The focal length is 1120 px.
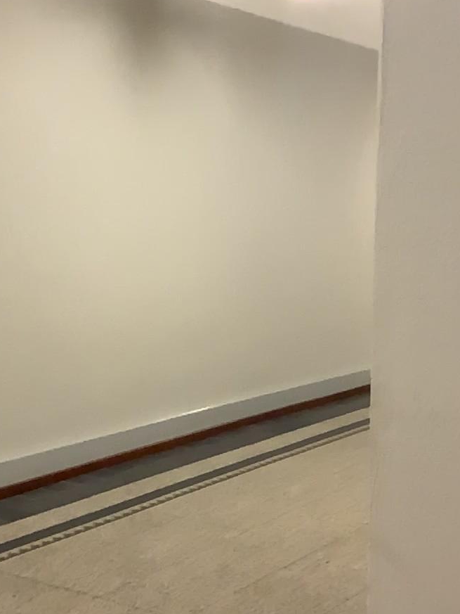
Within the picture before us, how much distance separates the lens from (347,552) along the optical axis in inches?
201

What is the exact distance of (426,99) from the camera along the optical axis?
1.52m

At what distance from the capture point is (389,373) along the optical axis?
1.56m

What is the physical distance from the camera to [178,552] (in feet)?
16.5

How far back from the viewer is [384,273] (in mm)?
1572

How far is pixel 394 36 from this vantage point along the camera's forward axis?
155 cm

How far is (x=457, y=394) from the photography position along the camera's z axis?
1523 millimetres

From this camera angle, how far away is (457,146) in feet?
4.92
